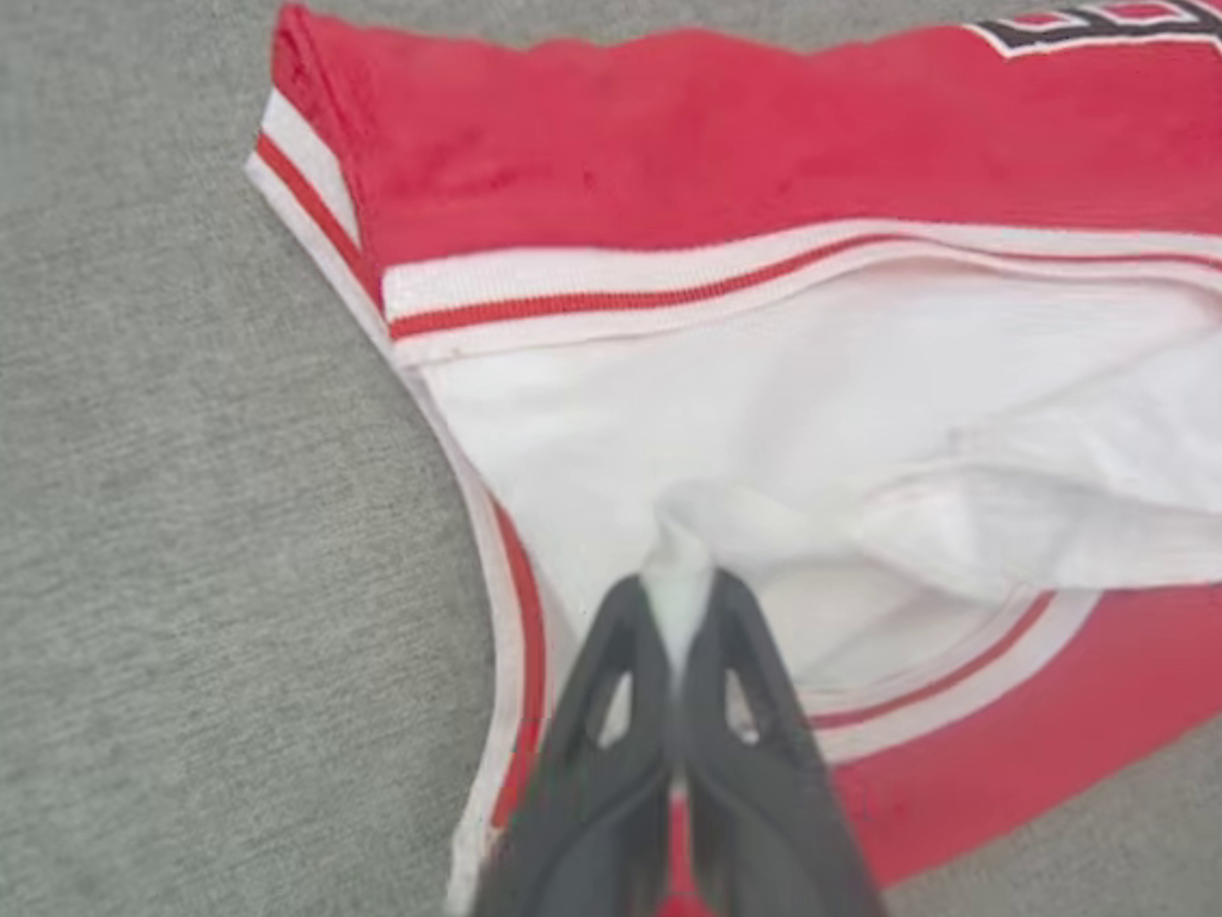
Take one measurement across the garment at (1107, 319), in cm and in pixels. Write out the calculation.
Physical size: about 16.9 cm
Opposite edges: (1092, 6), (1130, 759)
Size in the image = sqrt((1130 - 1092)^2 + (759 - 6)^2) = 754 px
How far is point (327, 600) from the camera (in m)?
0.185
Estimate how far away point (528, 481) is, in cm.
17.6
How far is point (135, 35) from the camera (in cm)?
21.2
